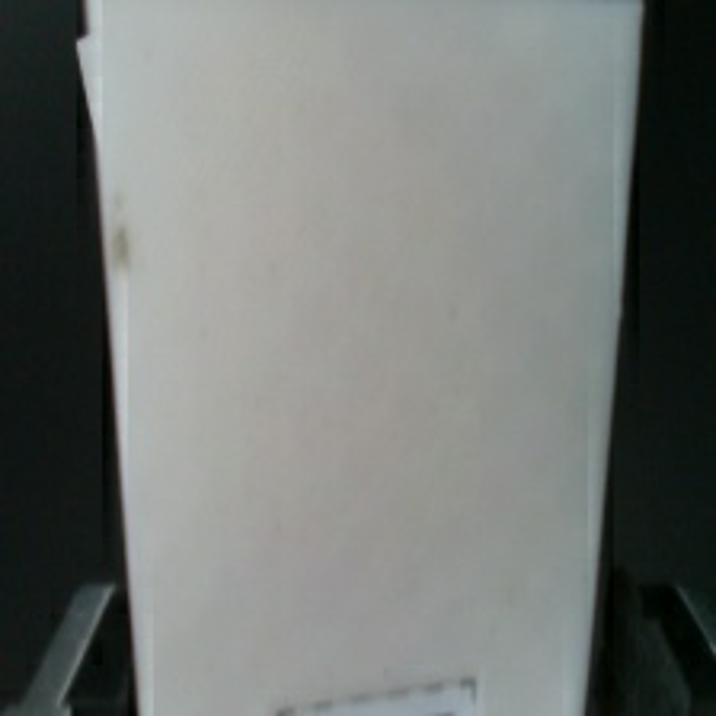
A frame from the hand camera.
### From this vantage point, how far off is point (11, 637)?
That's 9.5 in.

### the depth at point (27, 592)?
9.3 in from the camera.

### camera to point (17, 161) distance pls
Close to 8.0 in.

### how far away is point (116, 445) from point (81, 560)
I'd say 1.5 in.

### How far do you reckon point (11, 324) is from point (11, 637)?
~3.5 in

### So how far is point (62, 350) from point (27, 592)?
I get 2.8 in.

